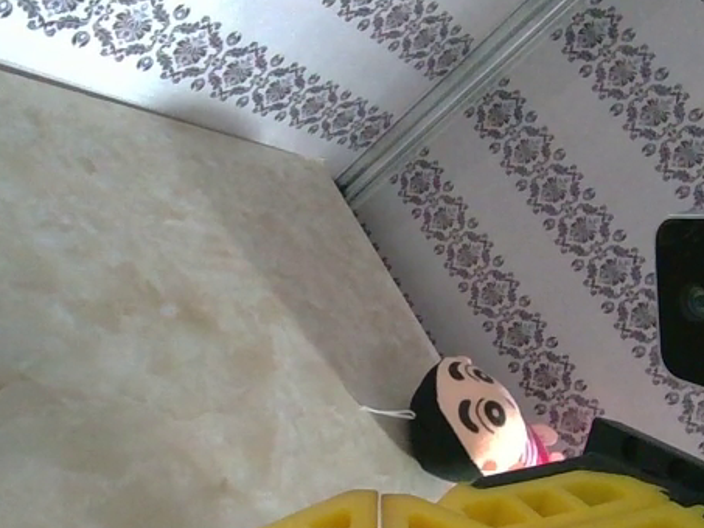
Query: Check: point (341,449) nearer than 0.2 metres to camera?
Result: No.
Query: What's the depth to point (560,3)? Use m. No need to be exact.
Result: 0.71 metres.
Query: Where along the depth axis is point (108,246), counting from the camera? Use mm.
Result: 429 millimetres.
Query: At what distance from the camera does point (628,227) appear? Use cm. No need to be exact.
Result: 67 centimetres.
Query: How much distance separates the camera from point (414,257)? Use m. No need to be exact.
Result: 0.82 metres.
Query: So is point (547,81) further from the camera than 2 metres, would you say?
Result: No.
